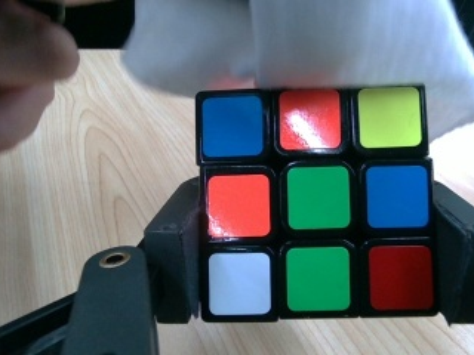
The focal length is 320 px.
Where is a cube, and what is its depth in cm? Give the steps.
Location: (317, 200)
Edge pixels: (200, 206), (431, 199)
Size in the image = √((431 - 200)² + (206 - 199)²) = 231 px
True size ≈ 5.9 cm
Distance = focal length × true size / size in the image = 320 × 5.9 / 231 = 8.2 cm
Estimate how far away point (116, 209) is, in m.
0.197
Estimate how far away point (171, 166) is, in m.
0.239
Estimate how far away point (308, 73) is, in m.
0.084
